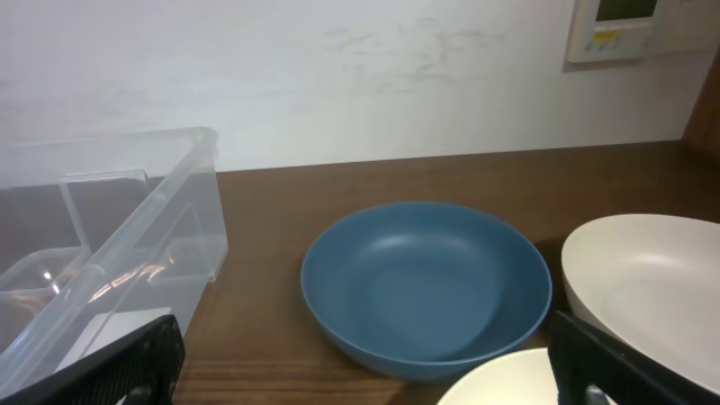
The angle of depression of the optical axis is 29°.
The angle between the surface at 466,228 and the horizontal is 60°.
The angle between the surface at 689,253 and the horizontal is 60°.
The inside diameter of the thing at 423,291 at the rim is 19.1cm.
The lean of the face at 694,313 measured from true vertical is 88°.
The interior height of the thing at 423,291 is 4.5cm.
